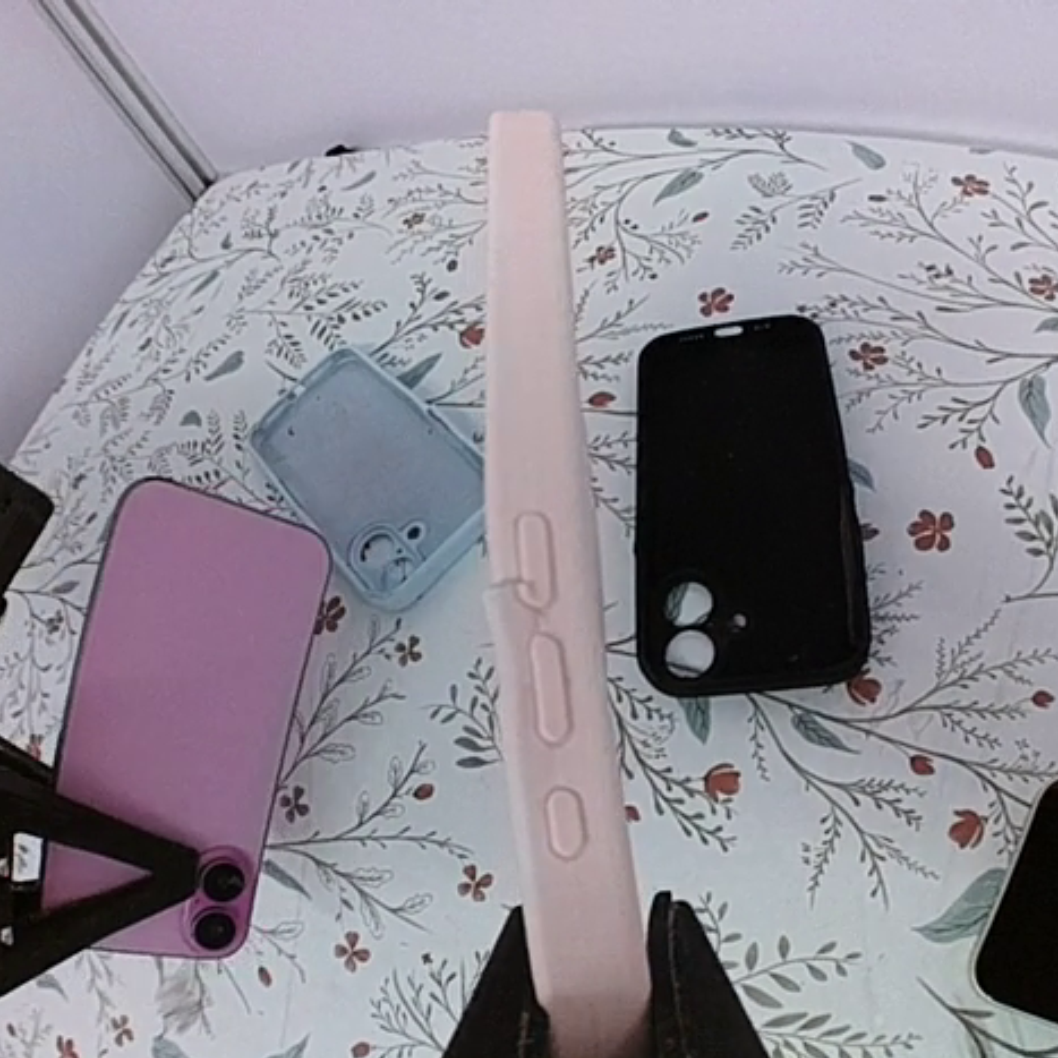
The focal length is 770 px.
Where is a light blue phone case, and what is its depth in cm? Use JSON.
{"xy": [365, 458], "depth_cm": 33.9}
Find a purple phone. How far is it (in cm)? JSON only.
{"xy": [209, 587], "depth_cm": 20.2}
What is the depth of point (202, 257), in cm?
51.1
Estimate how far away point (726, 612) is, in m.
0.252
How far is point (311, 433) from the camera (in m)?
0.359
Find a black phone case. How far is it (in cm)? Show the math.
Location: (741, 504)
Endpoints: (636, 516), (853, 496)
Size in the image = √((853 − 636)² + (516 − 496)²) = 218 px
Real size ≈ 7.7 cm
Distance = focal length × real size / size in the image = 770 × 7.7 / 218 = 27.2 cm
